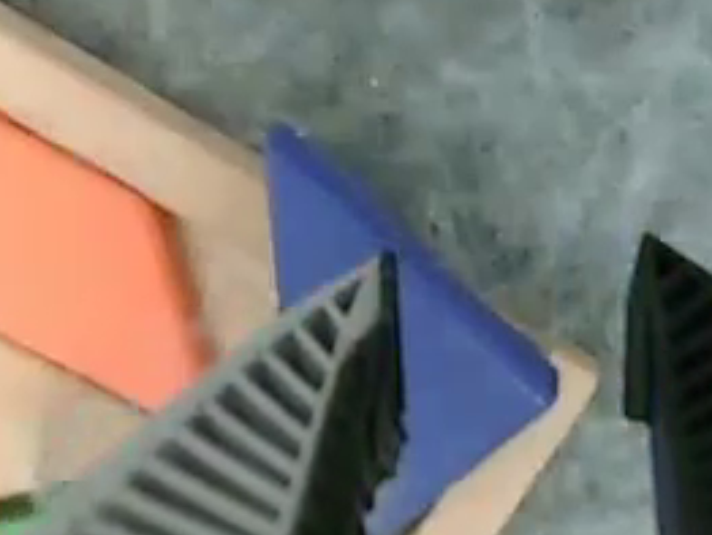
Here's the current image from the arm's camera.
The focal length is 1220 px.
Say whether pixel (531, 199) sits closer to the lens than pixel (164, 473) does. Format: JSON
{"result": false}
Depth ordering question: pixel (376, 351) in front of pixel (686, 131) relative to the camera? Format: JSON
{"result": true}
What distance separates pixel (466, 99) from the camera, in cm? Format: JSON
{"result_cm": 16.2}
